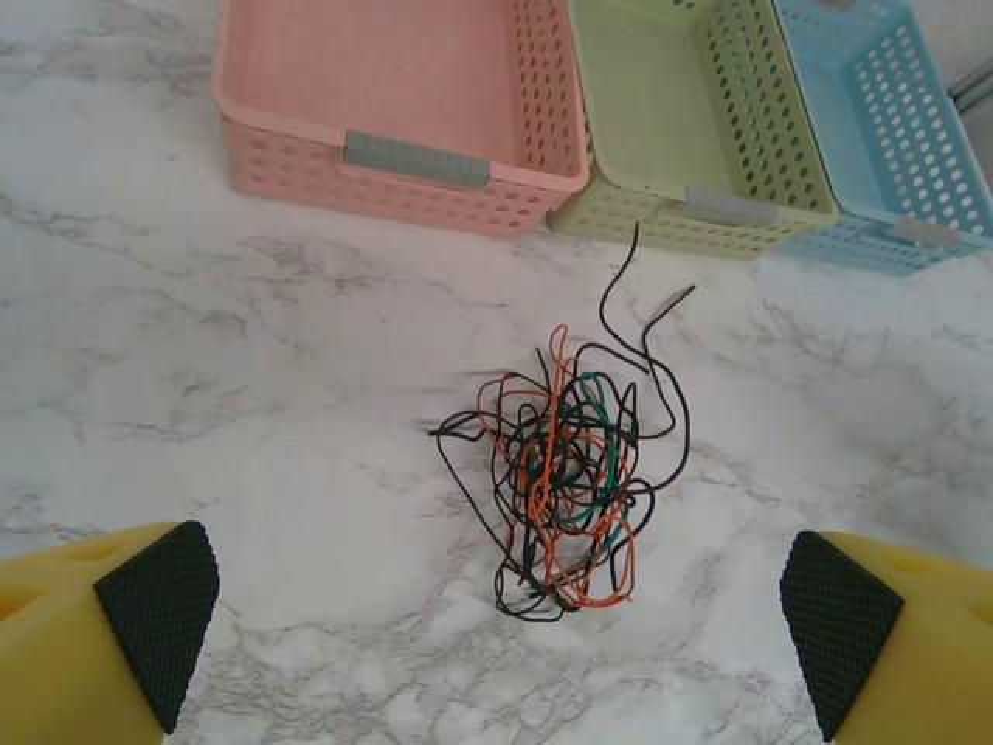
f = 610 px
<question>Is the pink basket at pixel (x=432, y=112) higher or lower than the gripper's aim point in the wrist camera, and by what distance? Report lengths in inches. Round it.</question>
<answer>1in up</answer>
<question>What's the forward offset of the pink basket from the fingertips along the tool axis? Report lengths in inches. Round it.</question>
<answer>16in</answer>
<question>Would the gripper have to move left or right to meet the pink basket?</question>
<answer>left</answer>
